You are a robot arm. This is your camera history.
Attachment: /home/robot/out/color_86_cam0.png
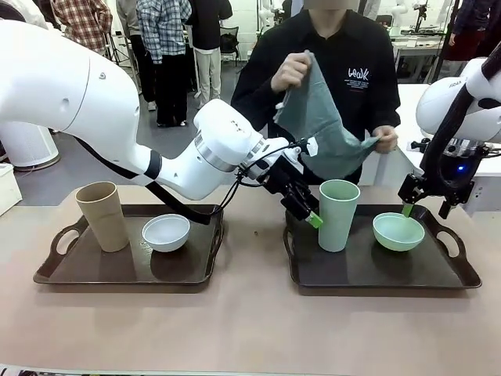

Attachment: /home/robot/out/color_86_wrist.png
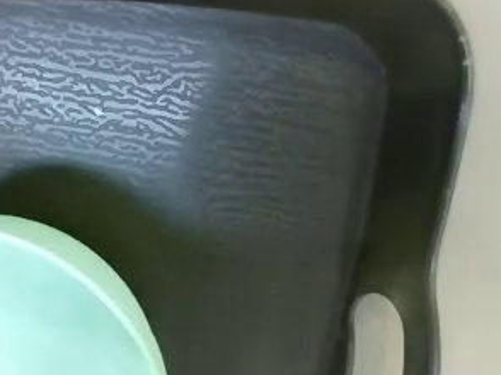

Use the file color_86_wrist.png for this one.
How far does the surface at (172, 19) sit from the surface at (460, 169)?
10.6 cm
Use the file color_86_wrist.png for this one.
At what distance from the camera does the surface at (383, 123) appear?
19.7 cm
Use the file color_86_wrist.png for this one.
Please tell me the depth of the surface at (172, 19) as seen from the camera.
18.5 cm
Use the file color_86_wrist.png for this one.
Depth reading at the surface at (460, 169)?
20.4 cm
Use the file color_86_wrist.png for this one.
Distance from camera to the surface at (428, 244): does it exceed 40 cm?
no
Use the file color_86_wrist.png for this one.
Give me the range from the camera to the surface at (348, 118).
19.7 cm
